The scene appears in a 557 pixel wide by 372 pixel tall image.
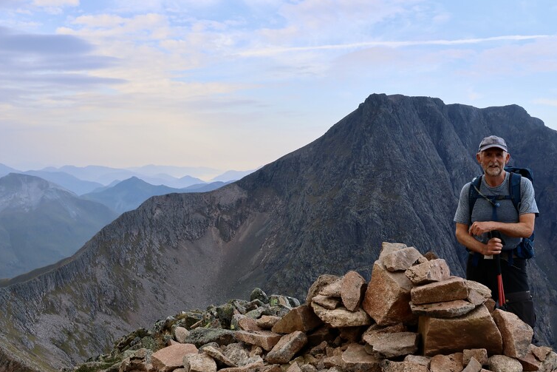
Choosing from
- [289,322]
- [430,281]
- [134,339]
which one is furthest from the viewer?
[134,339]

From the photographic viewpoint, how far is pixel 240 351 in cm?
1166

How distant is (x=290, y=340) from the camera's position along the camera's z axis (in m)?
10.8

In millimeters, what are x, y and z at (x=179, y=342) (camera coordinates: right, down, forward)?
(-3385, 5357, 15003)

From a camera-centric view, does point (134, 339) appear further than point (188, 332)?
Yes

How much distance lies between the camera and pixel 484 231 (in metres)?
9.54

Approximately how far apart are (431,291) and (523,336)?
1.78 metres

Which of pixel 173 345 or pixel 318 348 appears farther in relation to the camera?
pixel 173 345

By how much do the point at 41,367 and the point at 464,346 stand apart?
71.0 m

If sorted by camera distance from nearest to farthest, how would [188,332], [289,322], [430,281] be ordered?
[430,281] < [289,322] < [188,332]

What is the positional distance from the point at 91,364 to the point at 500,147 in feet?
51.1

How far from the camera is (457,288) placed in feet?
28.9

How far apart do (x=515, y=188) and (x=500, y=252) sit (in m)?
1.39

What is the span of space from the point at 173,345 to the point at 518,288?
31.1 ft

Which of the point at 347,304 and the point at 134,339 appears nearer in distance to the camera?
the point at 347,304

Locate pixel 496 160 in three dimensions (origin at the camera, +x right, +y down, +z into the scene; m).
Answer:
(4.57, -0.52, 9.82)

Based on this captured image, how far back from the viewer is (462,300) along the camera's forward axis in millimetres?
8829

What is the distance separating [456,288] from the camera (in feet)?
28.9

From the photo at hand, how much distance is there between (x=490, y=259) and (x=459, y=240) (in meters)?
0.75

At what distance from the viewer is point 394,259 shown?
10.2 metres

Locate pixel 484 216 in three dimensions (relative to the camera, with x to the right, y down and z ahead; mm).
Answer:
(4462, 680, 10020)

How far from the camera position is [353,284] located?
1061cm

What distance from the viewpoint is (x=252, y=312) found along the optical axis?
17.0 metres
